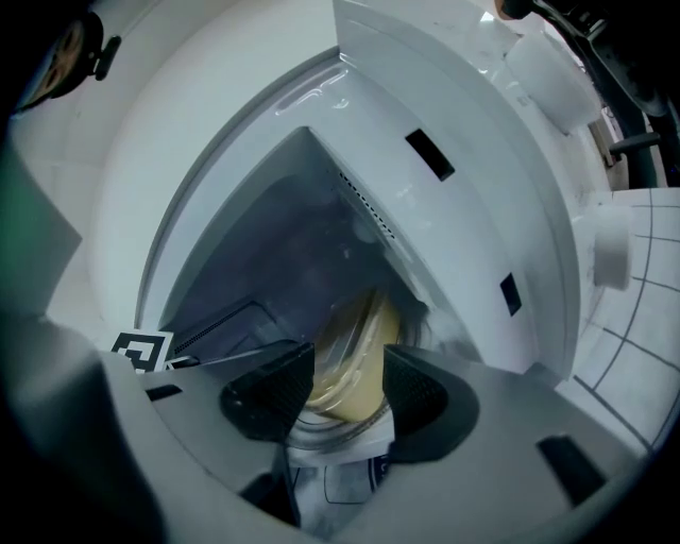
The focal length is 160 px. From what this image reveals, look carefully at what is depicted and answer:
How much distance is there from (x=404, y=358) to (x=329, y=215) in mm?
222

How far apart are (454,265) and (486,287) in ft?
0.073

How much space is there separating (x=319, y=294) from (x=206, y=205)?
304 millimetres

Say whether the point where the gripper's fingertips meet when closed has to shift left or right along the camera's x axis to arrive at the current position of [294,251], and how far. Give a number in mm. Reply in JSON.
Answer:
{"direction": "left", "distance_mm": 94}

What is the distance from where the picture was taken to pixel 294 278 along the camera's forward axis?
13.96 inches

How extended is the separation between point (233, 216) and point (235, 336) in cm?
29.1

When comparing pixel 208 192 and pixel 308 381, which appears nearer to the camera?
pixel 208 192

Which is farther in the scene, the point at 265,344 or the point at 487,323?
the point at 265,344

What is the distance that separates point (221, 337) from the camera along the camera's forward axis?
9.06 inches

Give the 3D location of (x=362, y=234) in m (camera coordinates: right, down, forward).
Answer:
(0.021, -0.038, 0.174)

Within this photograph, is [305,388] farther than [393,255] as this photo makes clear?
No

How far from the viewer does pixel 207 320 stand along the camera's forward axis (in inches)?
8.25

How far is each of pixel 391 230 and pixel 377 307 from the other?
95 millimetres

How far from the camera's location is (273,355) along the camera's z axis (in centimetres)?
7.3

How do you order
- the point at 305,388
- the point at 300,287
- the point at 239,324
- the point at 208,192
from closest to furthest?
1. the point at 208,192
2. the point at 305,388
3. the point at 239,324
4. the point at 300,287

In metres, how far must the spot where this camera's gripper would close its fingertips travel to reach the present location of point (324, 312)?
0.256

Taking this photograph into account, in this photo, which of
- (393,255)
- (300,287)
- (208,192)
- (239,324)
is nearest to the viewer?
(208,192)

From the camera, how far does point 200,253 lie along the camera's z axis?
2.97 inches

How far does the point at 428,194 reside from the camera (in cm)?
5.7

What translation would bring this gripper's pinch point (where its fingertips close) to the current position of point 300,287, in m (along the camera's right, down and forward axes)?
(-0.093, -0.011, 0.251)

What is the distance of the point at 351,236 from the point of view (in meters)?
0.318

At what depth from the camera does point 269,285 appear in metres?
0.355

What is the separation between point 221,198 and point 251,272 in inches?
8.21

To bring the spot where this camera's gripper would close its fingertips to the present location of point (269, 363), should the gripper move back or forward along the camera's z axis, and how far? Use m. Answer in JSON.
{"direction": "back", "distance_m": 0.043}

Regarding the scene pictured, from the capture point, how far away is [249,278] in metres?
0.258

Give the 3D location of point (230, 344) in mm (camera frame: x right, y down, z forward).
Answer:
(-211, 141, 245)

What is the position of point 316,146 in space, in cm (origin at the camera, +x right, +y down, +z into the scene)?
(-1.3, -5.9, 6.6)
